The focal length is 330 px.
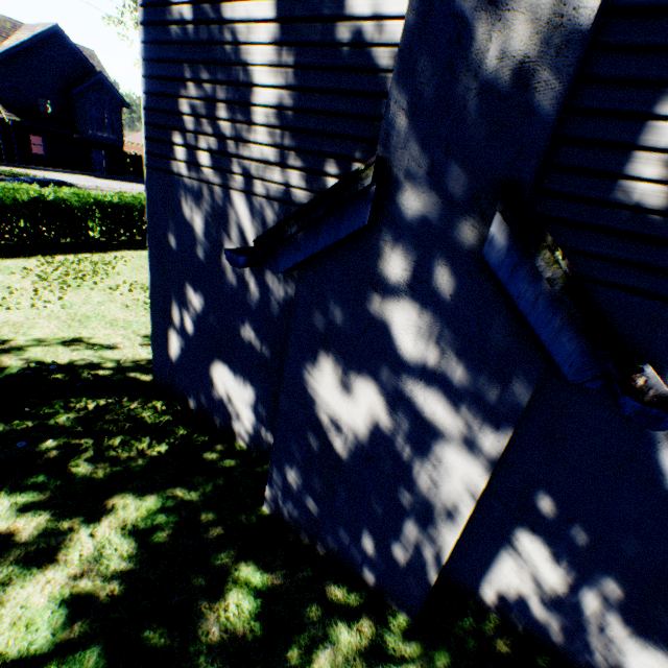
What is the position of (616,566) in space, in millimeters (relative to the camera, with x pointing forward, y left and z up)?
(2809, -2374, -1953)

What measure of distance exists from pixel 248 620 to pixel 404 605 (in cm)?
153

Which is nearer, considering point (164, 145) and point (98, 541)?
point (98, 541)

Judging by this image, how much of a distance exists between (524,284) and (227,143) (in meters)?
3.40

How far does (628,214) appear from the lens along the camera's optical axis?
219 centimetres

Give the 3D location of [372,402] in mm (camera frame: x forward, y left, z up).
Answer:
(2902, -331, -594)

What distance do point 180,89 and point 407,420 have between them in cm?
438

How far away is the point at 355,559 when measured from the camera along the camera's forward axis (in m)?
3.55

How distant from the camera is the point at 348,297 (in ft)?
9.01

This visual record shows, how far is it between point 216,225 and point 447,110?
9.77 feet

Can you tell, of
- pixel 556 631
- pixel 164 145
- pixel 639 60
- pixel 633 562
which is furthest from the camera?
pixel 164 145

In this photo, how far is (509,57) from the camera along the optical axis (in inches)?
71.9

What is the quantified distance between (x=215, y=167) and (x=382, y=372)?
10.1ft

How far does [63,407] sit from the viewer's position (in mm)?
5023

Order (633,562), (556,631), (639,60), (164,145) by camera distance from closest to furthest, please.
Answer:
(639,60), (633,562), (556,631), (164,145)

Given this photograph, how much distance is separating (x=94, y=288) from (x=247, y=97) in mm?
7986

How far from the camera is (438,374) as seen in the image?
252cm

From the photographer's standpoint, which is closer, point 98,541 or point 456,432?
point 456,432

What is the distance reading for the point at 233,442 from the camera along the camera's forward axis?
5.07m

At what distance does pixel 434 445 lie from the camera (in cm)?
270

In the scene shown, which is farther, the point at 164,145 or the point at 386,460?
the point at 164,145

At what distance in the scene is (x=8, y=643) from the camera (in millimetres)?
2691

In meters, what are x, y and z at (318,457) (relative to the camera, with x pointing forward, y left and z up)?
(3.42, 0.16, -1.27)
